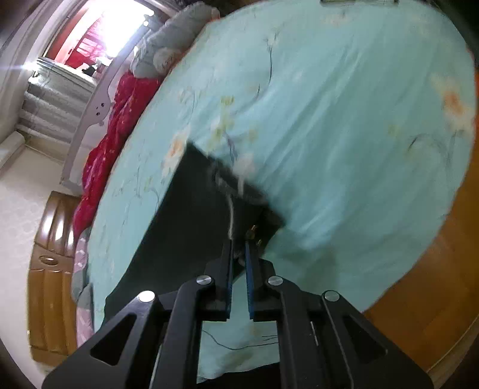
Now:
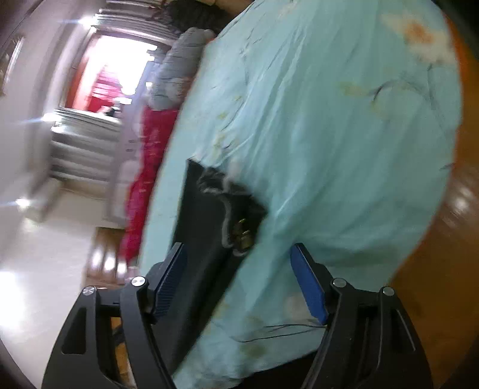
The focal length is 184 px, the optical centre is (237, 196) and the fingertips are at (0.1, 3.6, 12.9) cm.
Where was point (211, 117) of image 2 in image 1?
[209, 98]
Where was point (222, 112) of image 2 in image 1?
[230, 97]
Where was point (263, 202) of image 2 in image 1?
[282, 211]
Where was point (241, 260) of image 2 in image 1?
[244, 268]
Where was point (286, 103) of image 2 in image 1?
[330, 117]
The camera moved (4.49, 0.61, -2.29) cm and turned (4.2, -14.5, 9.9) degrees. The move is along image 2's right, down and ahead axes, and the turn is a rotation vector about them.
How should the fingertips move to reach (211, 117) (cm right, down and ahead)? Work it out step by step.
Match in image 1: (209, 98)
Lens distortion: noticeable, but triangulation still works here
Without the rotation = (209, 98) rotated by (-4.2, 14.5, -9.9) degrees = (241, 118)
Shift in x = 241 - 211 = 30 px
Pixels from centre = 241 - 237 = 4 px
Depth = (focal length · move right - pixels from centre · move ahead) / shift = (184 · 4.49 - 4 · (-2.29)) / 30 = (826.16 - (-9.16)) / 30 = 835.32 / 30 = 27.8 cm
Right of the camera ≈ -4.3 cm
Down from the camera ≈ -12.9 cm
Offset = (right, down, depth) - fingertips = (-4.3, -12.9, 27.8) - (0.1, 3.6, 12.9) = (-4.4, -16.5, 14.9) cm
Would the fingertips close on that exact spot? no
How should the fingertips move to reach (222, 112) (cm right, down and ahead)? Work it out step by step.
Match in image 1: (230, 97)
Lens distortion: noticeable, but triangulation still works here
Without the rotation = (230, 97) rotated by (-4.2, 14.5, -9.9) degrees = (261, 111)
Shift in x = 261 - 222 = 39 px
Pixels from centre = 261 - 237 = 24 px
Depth = (focal length · move right - pixels from centre · move ahead) / shift = (184 · 4.49 - 24 · (-2.29)) / 39 = (826.16 - (-54.96)) / 39 = 881.12 / 39 = 22.6 cm
Right of the camera ≈ -2.0 cm
Down from the camera ≈ -11.1 cm
Offset = (right, down, depth) - fingertips = (-2.0, -11.1, 22.6) - (0.1, 3.6, 12.9) = (-2.1, -14.7, 9.7) cm
Would the fingertips close on that exact spot? no
